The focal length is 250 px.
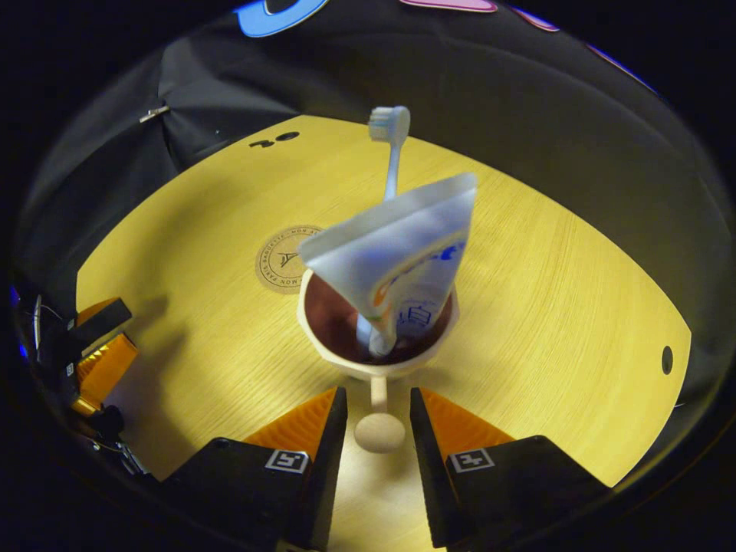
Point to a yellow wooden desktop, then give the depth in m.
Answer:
(544, 307), 0.200 m

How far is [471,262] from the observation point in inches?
9.25

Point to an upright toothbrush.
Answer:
(399, 125)

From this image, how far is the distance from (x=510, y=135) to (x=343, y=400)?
1.249 feet

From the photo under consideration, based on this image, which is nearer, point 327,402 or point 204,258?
point 327,402

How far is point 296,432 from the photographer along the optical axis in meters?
0.085

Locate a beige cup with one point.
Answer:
[376,349]

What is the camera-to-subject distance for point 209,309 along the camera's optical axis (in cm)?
22.9

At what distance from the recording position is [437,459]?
65 mm

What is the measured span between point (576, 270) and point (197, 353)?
44.2 centimetres

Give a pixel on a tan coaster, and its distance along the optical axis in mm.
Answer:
(284, 259), 256 mm

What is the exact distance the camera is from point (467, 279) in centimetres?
22.5

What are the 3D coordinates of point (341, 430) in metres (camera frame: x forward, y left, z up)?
(0.100, 0.014, -0.087)

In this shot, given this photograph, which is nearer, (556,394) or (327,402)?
(327,402)

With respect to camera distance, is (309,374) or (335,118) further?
(335,118)

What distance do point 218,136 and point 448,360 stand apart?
965 mm

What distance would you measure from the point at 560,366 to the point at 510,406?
0.069 meters

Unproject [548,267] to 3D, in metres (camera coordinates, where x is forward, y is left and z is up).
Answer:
(0.224, -0.203, 0.013)

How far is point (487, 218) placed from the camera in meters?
0.267

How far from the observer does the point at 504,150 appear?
0.892 ft

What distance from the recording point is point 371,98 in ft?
1.126

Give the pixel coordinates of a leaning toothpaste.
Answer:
(399,261)
